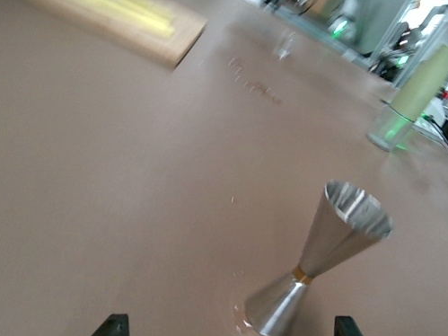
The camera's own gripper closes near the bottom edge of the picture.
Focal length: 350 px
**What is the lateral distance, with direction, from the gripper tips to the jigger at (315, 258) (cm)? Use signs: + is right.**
5

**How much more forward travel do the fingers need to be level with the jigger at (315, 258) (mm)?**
61

